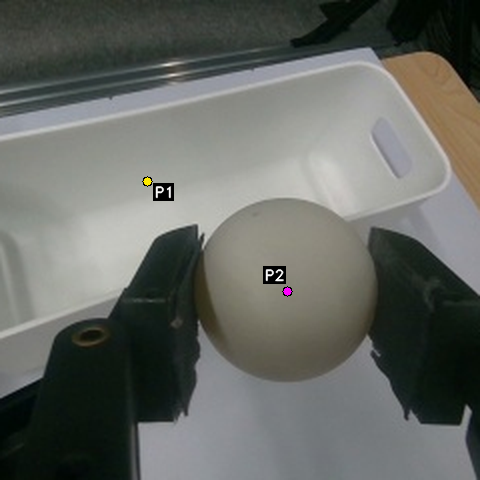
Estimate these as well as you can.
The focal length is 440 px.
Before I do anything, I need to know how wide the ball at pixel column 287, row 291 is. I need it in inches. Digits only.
1.4
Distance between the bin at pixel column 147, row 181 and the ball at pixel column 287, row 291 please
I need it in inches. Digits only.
8.7
